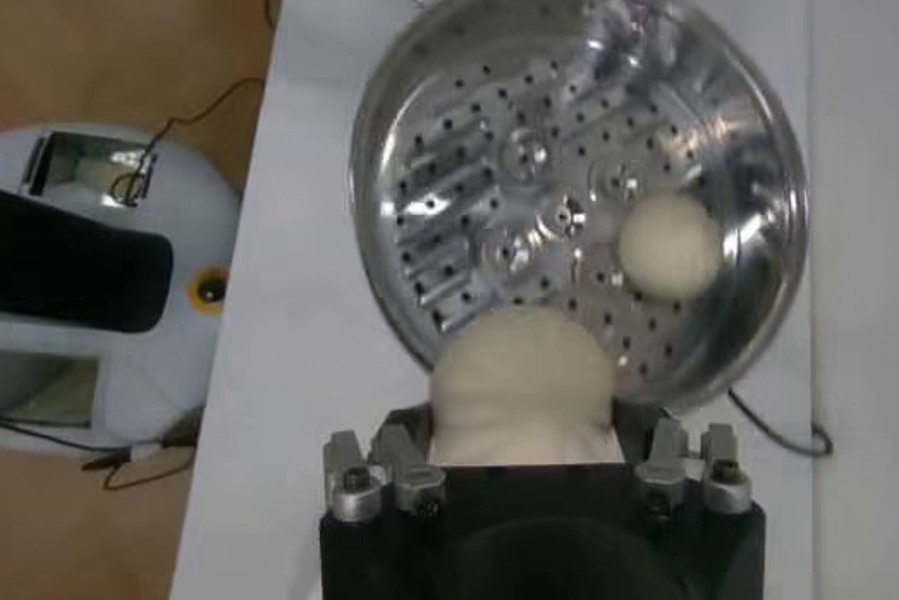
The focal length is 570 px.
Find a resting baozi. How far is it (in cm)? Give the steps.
Location: (671, 246)
Opposite edges: (669, 193), (669, 301)
Apparent size = 301 − 193 = 108 px
True size ≈ 7.8 cm
Distance = focal length × true size / apparent size = 570 × 7.8 / 108 = 41.2 cm
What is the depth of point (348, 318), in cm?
52.8
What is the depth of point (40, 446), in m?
0.95
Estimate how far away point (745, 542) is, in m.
0.13
